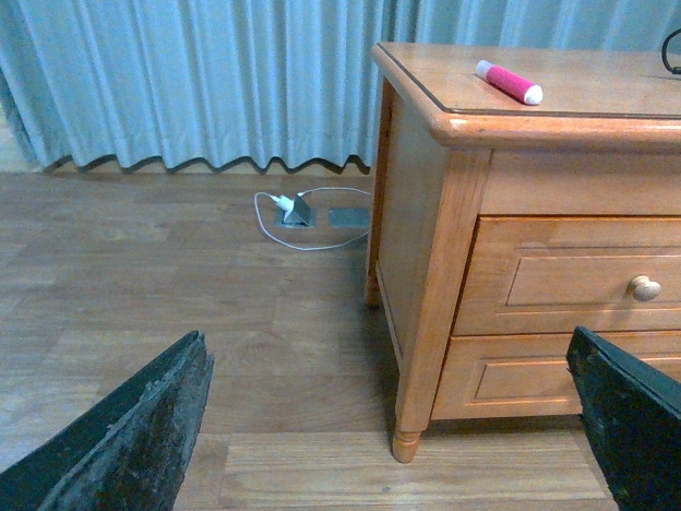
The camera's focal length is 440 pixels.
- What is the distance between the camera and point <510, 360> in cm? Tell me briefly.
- 51.6 centimetres or so.
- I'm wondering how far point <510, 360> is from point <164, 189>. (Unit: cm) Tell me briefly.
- Estimated: 120.4 centimetres.
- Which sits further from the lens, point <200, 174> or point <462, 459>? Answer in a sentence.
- Point <200, 174>, it's more distant.
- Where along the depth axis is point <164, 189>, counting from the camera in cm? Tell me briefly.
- 138.4 centimetres or so.
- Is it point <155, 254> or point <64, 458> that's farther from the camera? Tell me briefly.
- Looks like point <155, 254>.
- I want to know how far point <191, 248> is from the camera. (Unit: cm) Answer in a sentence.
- It's 111.1 centimetres away.
